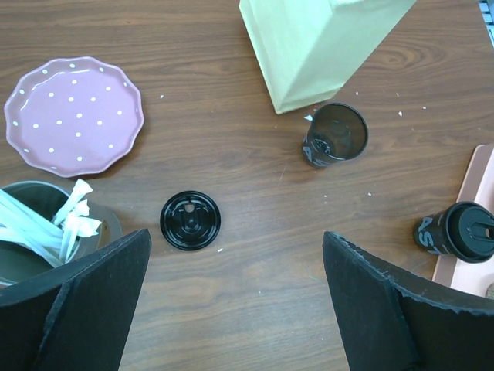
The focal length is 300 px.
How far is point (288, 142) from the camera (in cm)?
52.5
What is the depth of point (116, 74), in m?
0.484
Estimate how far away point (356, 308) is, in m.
0.103
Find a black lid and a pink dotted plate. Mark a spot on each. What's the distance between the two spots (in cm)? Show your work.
Black lid: pixel (191, 219), depth ≈ 46.2 cm
Pink dotted plate: pixel (74, 116), depth ≈ 46.8 cm
Offset in the image plane ≈ 24.5 cm
Depth offset = 46.8 − 46.2 = 0.6 cm
Distance = √(offset in the image plane² + depth offset²) = √(24.5² + 0.6²) = 24.5 cm
